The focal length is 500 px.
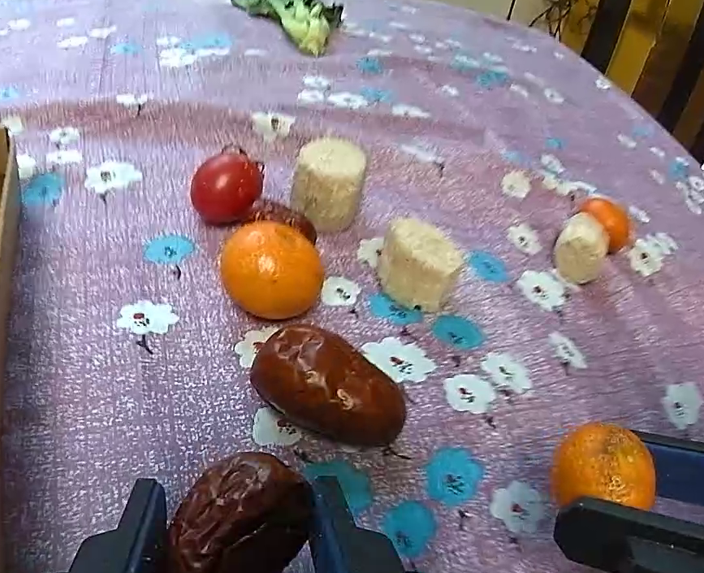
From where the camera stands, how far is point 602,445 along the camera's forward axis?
4.61 inches

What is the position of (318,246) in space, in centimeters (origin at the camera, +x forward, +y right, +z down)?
(21.4, -1.4, -1.7)

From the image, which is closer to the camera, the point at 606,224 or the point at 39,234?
the point at 39,234

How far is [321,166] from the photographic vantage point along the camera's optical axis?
20.8 cm

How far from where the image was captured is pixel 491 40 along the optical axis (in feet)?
1.90

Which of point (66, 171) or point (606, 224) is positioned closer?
point (66, 171)

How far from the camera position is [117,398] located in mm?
143

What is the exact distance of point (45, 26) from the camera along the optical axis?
0.39 meters

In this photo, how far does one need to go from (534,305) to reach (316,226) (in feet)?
0.35

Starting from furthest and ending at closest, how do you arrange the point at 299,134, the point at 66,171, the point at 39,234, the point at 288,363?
the point at 299,134 → the point at 66,171 → the point at 39,234 → the point at 288,363

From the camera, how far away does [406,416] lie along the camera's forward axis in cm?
16.4

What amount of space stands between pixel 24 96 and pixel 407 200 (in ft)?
0.85

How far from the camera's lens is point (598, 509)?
0.334 ft

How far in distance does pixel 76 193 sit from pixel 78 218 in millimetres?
22

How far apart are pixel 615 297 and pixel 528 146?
149 millimetres

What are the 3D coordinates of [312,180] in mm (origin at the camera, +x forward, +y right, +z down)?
(208, -15, -45)

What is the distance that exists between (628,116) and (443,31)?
0.798ft

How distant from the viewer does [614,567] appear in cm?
9.8

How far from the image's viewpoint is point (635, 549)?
9.2 cm

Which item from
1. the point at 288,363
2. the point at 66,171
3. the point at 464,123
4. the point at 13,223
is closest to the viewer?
the point at 288,363

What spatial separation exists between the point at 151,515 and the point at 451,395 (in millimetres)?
115

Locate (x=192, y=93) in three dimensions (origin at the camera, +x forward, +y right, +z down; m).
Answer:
(0.299, -0.096, -0.129)

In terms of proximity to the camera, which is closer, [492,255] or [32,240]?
[32,240]
